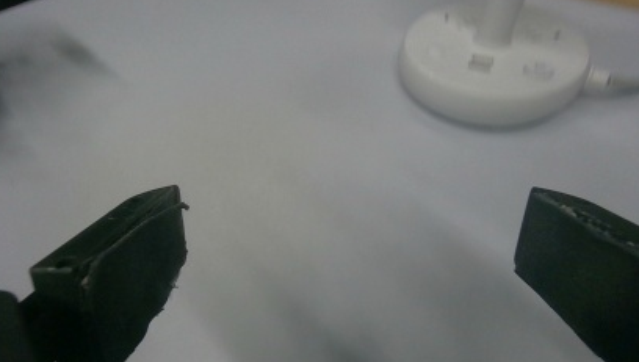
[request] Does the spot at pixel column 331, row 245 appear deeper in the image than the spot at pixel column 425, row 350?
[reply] Yes
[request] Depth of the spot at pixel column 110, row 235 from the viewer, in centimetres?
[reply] 6
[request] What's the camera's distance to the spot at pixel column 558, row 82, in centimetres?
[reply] 20
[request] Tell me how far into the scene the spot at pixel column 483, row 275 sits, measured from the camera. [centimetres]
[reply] 16
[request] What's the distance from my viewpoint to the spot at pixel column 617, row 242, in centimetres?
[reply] 6
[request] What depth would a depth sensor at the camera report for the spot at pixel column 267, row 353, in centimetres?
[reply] 15
